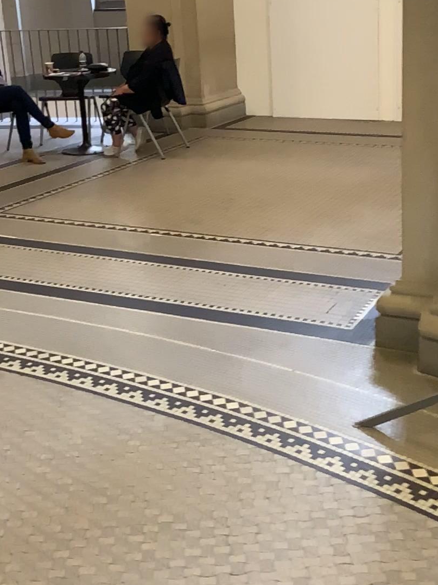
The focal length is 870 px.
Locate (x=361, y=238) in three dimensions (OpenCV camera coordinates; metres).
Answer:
(0.79, -0.29, 4.75)

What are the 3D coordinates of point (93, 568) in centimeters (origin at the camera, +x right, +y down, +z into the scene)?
(-33, 72, 238)

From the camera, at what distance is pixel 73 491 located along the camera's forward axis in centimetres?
272

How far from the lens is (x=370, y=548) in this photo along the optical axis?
2369 millimetres

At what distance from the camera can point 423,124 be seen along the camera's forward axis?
124 inches

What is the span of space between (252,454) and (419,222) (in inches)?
45.3

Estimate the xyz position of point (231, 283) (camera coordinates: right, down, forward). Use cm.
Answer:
(6, -5, 438)

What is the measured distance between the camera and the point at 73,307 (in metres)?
4.22

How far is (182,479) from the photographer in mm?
2739

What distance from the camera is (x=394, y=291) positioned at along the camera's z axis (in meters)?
3.56

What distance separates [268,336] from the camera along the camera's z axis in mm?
3732

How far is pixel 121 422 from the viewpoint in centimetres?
310

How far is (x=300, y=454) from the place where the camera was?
2821mm
